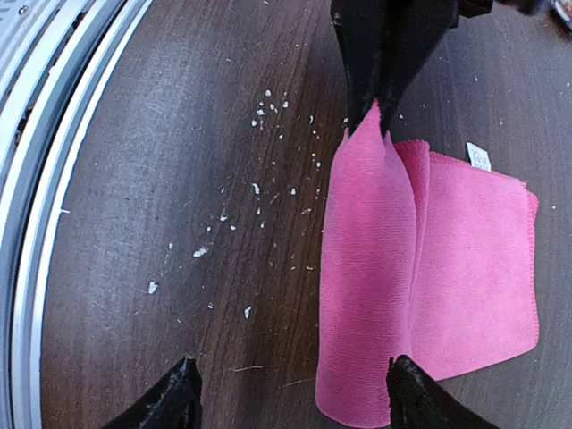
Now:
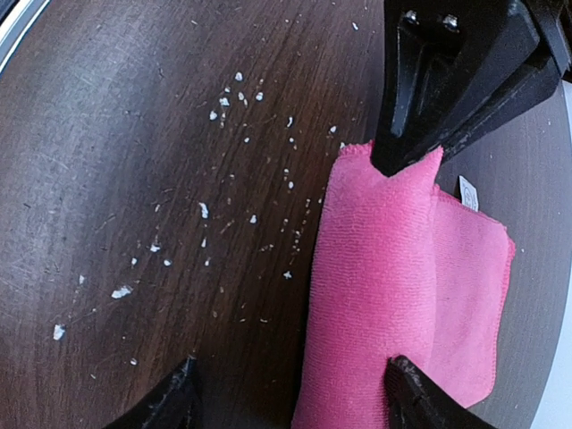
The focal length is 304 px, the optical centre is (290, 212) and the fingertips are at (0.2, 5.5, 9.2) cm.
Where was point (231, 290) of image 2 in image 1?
[282, 245]
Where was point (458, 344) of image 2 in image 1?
[490, 291]
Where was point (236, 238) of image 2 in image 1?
[282, 206]
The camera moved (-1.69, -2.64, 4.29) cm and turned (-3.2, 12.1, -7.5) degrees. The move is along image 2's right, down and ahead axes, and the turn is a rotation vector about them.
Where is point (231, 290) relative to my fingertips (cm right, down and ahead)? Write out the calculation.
Same point in image 1: (282, 245)
Lens distortion: small
With the camera's turn undone = (282, 245) rotated by (3.2, -12.1, 7.5) degrees = (213, 223)
Shift in y = 223 - 290 = -67 px
Pixels from centre = 223 - 212 = 11 px
Depth = (focal length · move down - pixels from centre · move ahead) / shift = (304 · (-2.64) - 11 · 4.29) / (-67) = (-802.56 - 47.19) / (-67) = -849.75 / (-67) = 12.7 cm
Right of the camera ≈ -2.6 cm
Down from the camera ≈ 3.4 cm
From the fingertips = (right, down, depth) - fingertips = (-2.6, 3.4, 12.7) - (0.2, 5.5, 9.2) = (-2.8, -2.1, 3.5) cm
Is that point where the fingertips would close? no
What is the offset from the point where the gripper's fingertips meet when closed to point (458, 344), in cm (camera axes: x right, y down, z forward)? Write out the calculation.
Same point in image 1: (490, 291)
Lens distortion: significant, but it mostly cancels in the depth
With the camera's turn undone = (490, 291) rotated by (3.2, -12.1, 7.5) degrees = (397, 285)
Shift in x = 397 - 458 = -61 px
Pixels from centre = 397 - 290 = 107 px
Depth = (focal length · move right - pixels from centre · move ahead) / shift = (304 · (-1.69) - 107 · 4.29) / (-61) = (-513.76 - 459.03) / (-61) = -972.79 / (-61) = 15.9 cm
Right of the camera ≈ 10.6 cm
Down from the camera ≈ 8.3 cm
From the fingertips = (right, down, depth) - fingertips = (10.6, 8.3, 15.9) - (0.2, 5.5, 9.2) = (10.4, 2.8, 6.7) cm
Is that point where the fingertips would close? no
